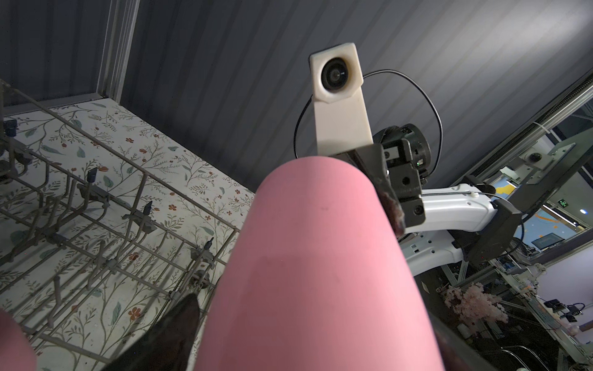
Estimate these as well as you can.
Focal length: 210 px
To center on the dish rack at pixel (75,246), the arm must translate left.
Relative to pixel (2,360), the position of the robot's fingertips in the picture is higher.
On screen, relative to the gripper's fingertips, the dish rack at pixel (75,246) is higher.
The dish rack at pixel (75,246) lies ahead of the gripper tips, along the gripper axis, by 165 mm.
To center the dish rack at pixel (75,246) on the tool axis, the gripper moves 306 mm left and 112 mm down.
